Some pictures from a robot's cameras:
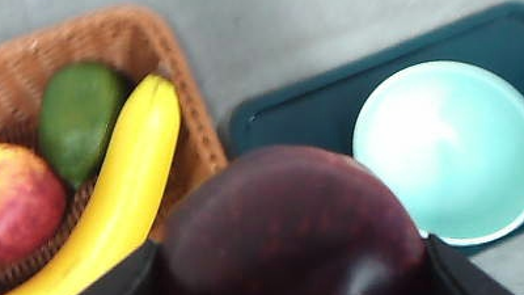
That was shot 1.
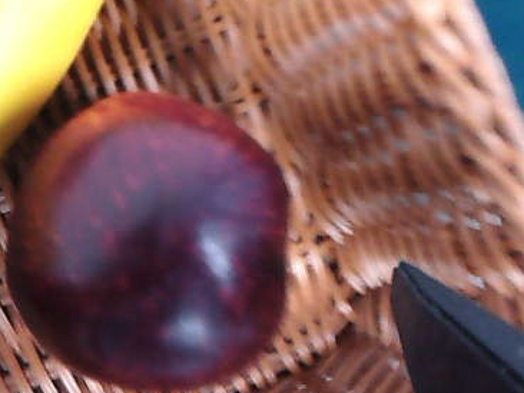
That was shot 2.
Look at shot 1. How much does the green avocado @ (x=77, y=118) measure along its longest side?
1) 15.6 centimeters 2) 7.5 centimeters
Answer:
2
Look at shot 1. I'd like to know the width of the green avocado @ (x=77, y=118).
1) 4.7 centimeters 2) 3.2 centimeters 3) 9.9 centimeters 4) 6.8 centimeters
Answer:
1
